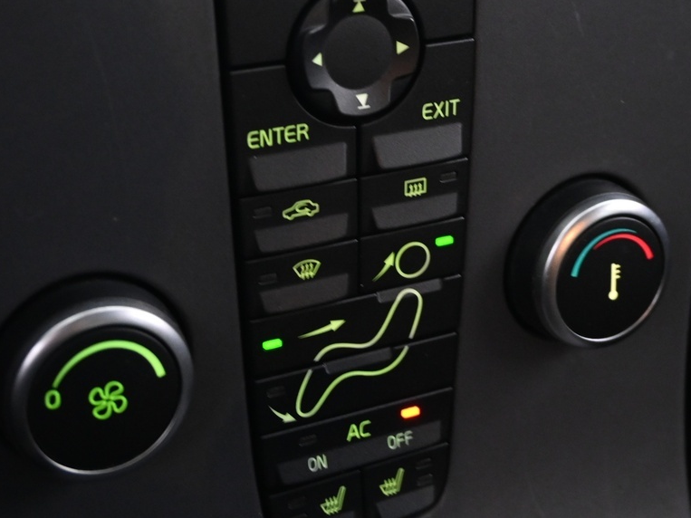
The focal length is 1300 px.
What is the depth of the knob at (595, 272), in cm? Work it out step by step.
Endpoints: (586, 178), (586, 346)
Real span ≈ 4.0 cm
Span in pixels = 346 - 178 = 168 px
Depth = focal length * real span / span in pixels = 1300 * 4.0 / 168 = 31.0 cm
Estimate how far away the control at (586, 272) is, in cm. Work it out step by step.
Endpoints: (585, 178), (585, 345)
Real span ≈ 4.0 cm
Span in pixels = 345 - 178 = 167 px
Depth = focal length * real span / span in pixels = 1300 * 4.0 / 167 = 31.1 cm
